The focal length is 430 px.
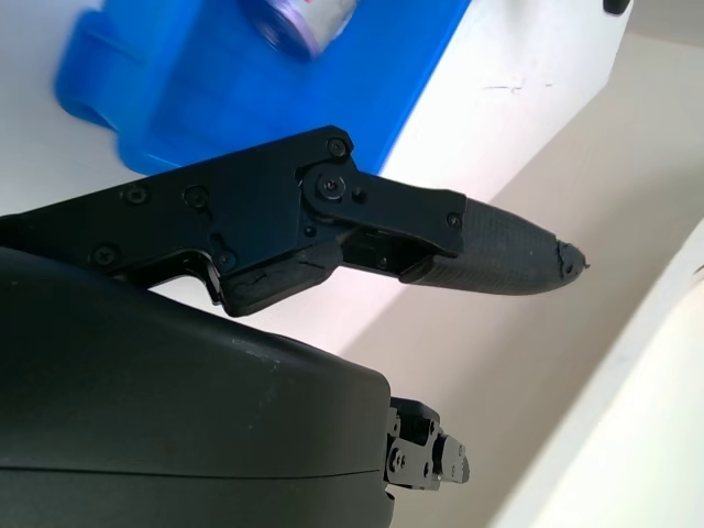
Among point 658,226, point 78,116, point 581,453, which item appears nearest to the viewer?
point 78,116

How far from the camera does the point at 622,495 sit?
53.1 cm

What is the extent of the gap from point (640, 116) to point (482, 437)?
0.635 meters

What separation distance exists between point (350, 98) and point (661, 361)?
54.7cm

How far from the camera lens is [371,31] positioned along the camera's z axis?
11.12 inches

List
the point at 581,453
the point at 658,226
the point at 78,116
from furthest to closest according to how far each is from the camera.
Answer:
the point at 658,226 → the point at 581,453 → the point at 78,116

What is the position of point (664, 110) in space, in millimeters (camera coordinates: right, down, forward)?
(554, -282, 780)

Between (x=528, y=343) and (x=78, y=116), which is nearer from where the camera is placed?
(x=78, y=116)

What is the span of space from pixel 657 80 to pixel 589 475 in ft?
2.384

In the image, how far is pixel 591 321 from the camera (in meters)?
0.638

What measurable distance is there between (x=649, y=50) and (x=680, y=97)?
12.5 cm

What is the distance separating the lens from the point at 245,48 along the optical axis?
257 millimetres

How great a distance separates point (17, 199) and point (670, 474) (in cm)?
75.3

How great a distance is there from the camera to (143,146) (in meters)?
0.172

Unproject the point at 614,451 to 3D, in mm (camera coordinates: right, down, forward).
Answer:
(311, 229, 526)

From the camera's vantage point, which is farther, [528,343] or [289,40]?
[528,343]

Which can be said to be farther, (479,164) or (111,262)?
(479,164)

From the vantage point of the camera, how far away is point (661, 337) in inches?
21.78

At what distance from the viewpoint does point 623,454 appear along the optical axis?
0.535 meters

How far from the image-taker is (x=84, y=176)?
226 millimetres

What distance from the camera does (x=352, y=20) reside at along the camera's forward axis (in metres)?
0.289

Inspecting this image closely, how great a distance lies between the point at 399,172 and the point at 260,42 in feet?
0.633

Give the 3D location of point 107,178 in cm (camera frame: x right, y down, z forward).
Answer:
(-14.0, -4.8, 23.6)
